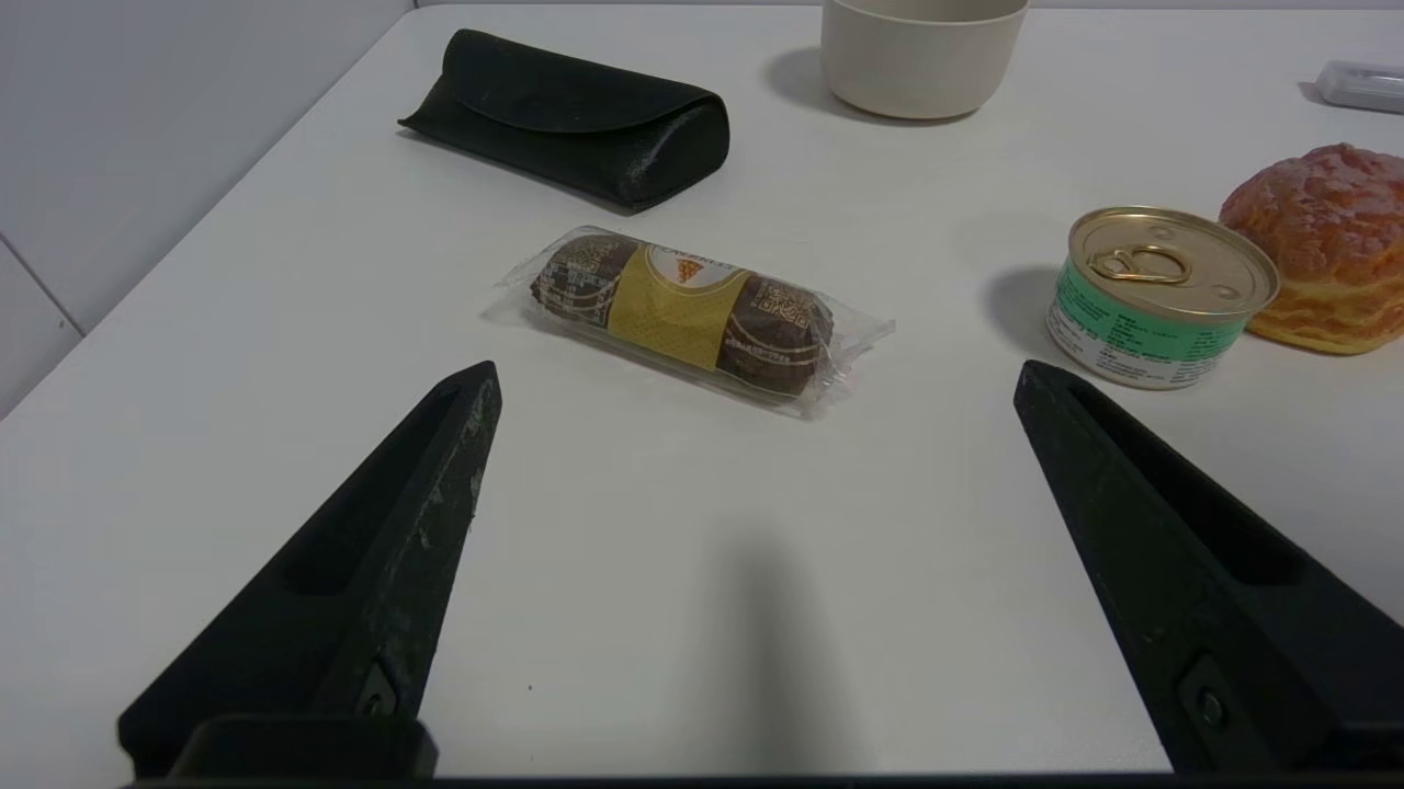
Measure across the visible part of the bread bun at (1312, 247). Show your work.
Real size: about 7.0 cm
Edge pixels: (1312, 151), (1312, 349)
Apparent size = 349 - 151 = 198 px
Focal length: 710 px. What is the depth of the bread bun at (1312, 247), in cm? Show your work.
Distance from the camera = focal length * real size / apparent size = 710 * 7.0 / 198 = 25.1 cm
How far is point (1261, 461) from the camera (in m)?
0.226
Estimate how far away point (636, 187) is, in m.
0.323
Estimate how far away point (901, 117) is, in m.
0.399
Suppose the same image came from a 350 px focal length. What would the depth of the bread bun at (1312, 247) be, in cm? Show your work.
Distance from the camera = focal length * real size / apparent size = 350 * 7.0 / 198 = 12.4 cm
